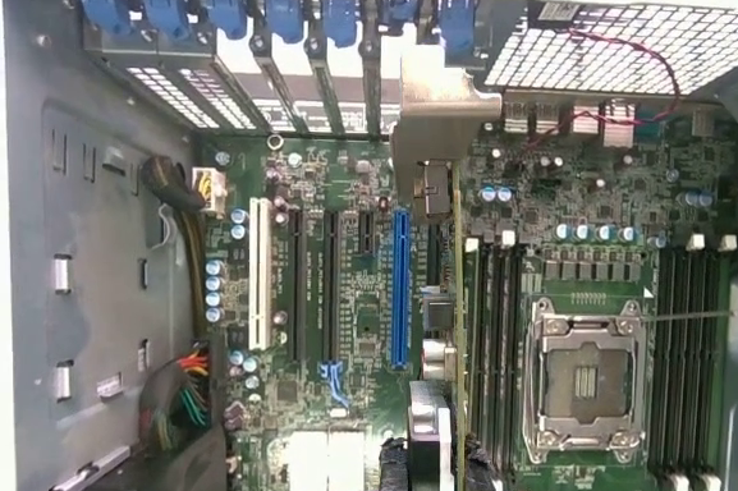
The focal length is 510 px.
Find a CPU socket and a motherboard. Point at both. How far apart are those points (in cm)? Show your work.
CPU socket: at (583, 361), depth: about 30.9 cm
Motherboard: at (597, 246), depth: about 30.6 cm
Offset across the image: about 7.1 cm
Depth offset = 30.9 - 30.6 = 0.3 cm
Total distance = sqrt(offset across the image^2 + depth offset^2) = sqrt(7.1^2 + 0.3^2) = 7.1 cm
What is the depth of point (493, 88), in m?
0.266
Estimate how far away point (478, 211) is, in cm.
30.1
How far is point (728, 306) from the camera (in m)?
0.314
